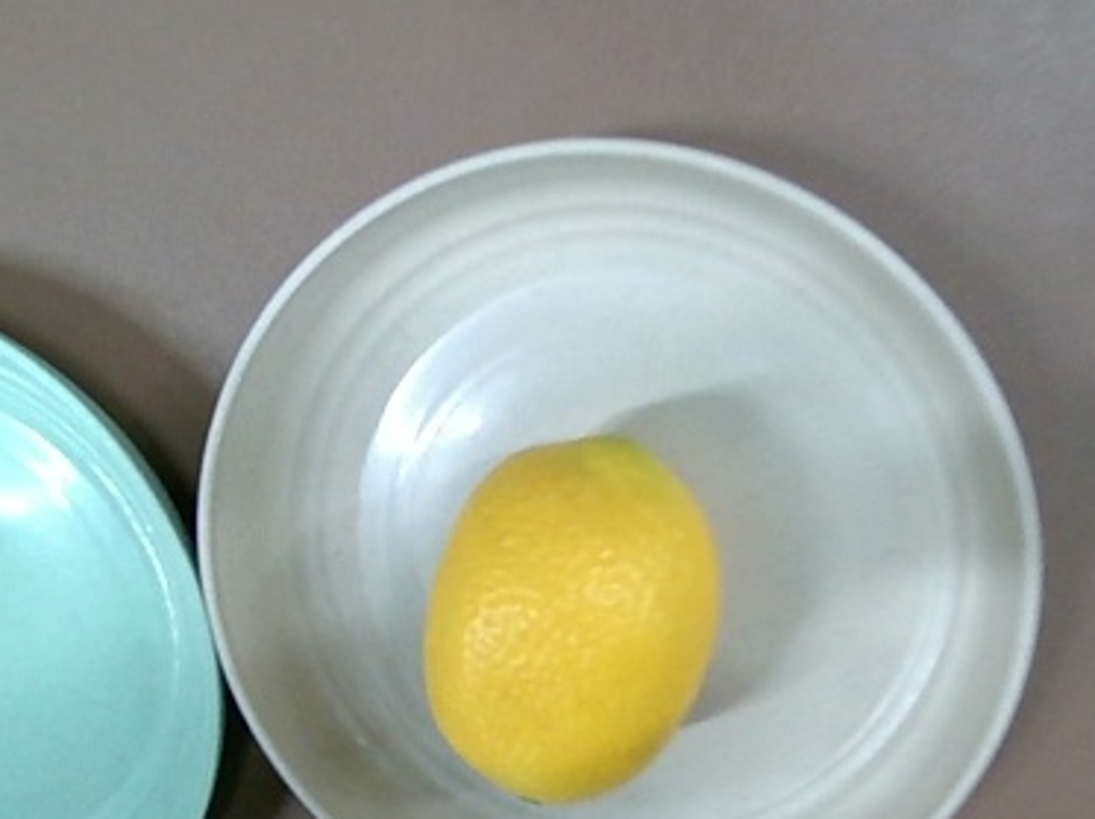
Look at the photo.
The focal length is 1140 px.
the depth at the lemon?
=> 8.9 in
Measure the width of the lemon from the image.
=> 2.3 in
